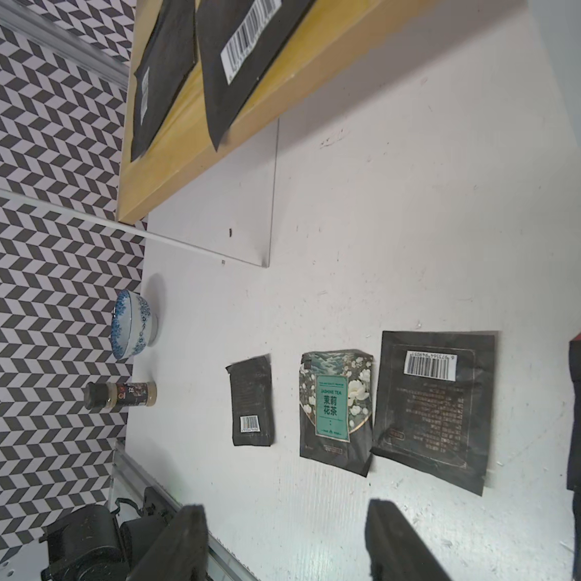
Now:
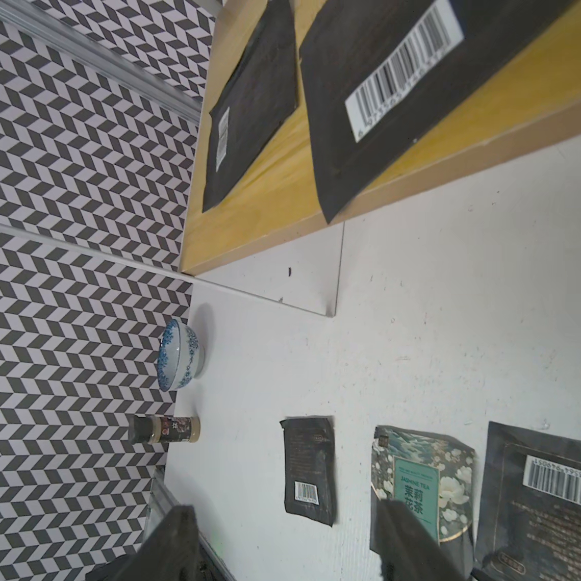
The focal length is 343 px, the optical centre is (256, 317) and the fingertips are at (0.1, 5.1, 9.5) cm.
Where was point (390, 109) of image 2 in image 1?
[246, 57]
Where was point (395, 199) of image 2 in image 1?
[257, 128]
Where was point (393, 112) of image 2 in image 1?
[247, 59]
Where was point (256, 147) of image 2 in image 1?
[169, 99]
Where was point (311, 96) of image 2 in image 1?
[202, 52]
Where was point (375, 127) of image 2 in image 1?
[238, 72]
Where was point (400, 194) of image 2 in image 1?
[258, 122]
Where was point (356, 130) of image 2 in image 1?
[228, 75]
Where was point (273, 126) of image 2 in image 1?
[179, 80]
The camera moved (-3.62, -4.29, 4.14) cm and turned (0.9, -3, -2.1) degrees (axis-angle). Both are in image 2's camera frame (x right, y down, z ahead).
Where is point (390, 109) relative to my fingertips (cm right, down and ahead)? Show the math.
Match in image 1: (246, 57)
Lens distortion: small
Without the rotation = (246, 57) rotated by (-0.9, 3, 2.1) degrees = (273, 65)
Disparity in x = 273 − 390 = -117 px
Pixels from centre = 273 − 256 = 17 px
Depth = (focal length × move right − pixels from centre × move ahead) / disparity = (343 × (-3.62) − 17 × 4.14) / (-117) = (-1241.66 − 70.38) / (-117) = -1312.04 / (-117) = 11.2 cm
Right of the camera ≈ 4.4 cm
Down from the camera ≈ -6.4 cm
Offset = (right, down, depth) − fingertips = (4.4, -6.4, 11.2) − (0.1, 5.1, 9.5) = (4.3, -11.5, 1.7) cm
If I closed now, would that point be between the fingertips? no
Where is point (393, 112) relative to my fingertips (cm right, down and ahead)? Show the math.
Match in image 1: (247, 59)
Lens distortion: small
Without the rotation = (247, 59) rotated by (-0.9, 3, 2.1) degrees = (274, 67)
Disparity in x = 274 − 393 = -119 px
Pixels from centre = 274 − 256 = 18 px
Depth = (focal length × move right − pixels from centre × move ahead) / disparity = (343 × (-3.62) − 18 × 4.14) / (-119) = (-1241.66 − 74.52) / (-119) = -1316.18 / (-119) = 11.1 cm
Right of the camera ≈ 4.4 cm
Down from the camera ≈ -6.2 cm
Offset = (right, down, depth) − fingertips = (4.4, -6.2, 11.1) − (0.1, 5.1, 9.5) = (4.3, -11.3, 1.6) cm
If I closed now, would that point be between the fingertips? no
